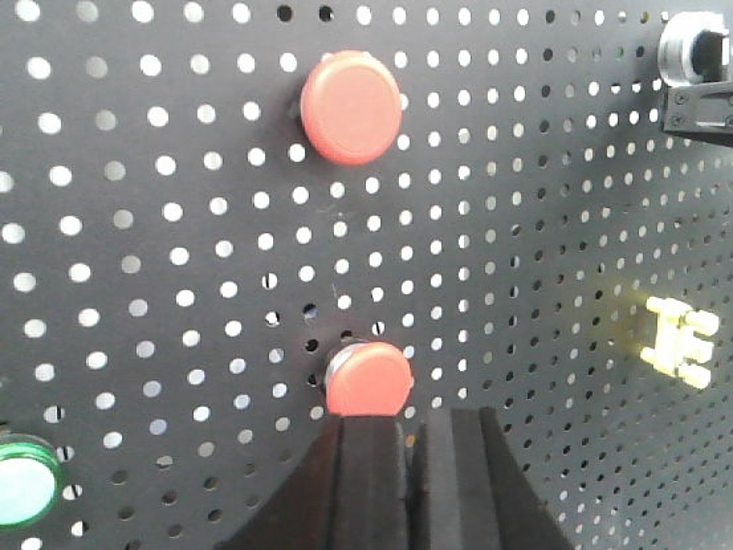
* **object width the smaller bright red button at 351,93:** 3.7 cm.
